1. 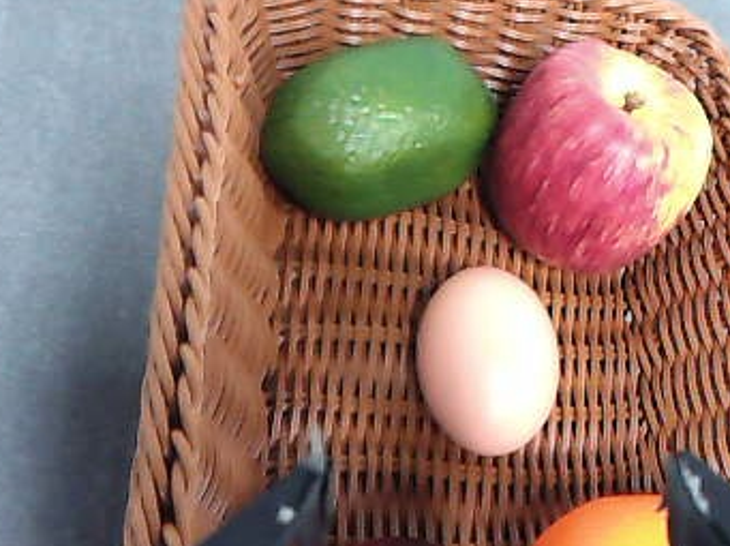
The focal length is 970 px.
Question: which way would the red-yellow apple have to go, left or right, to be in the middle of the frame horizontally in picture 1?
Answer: Left.

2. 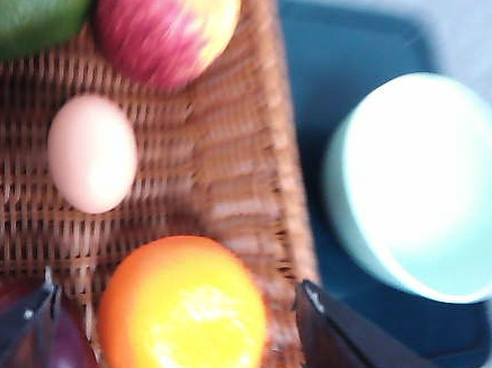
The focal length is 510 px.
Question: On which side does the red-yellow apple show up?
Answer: Left.

